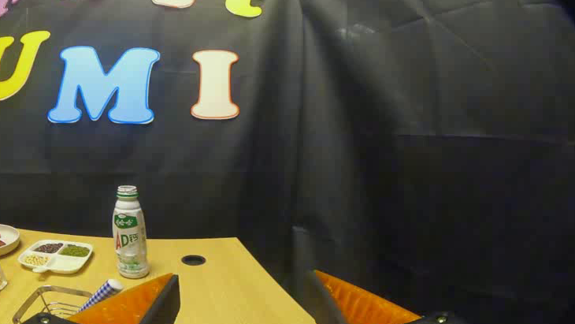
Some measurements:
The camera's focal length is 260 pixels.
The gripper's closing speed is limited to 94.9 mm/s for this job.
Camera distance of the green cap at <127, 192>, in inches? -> 15.4
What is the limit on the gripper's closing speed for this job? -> 94.9 mm/s
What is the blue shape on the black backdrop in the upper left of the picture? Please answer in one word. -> Letter
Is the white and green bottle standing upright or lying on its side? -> The bottle is standing upright.
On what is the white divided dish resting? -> The white divided dish is resting on a light wooden table.
